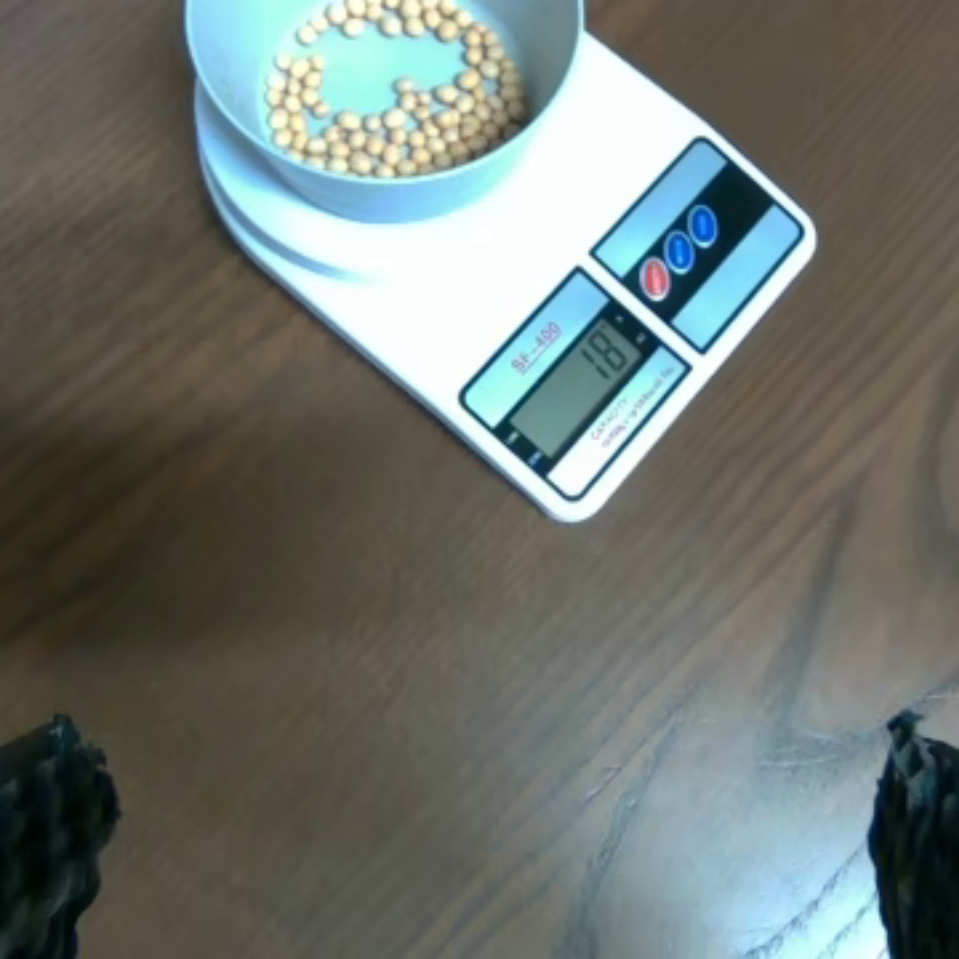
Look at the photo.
1. how far ahead of the gripper tips is the scale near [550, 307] along its axis
Use mm. Roughly is fine. Number only.
233
2. Which direction, left or right, aligns the end effector with the scale?
right
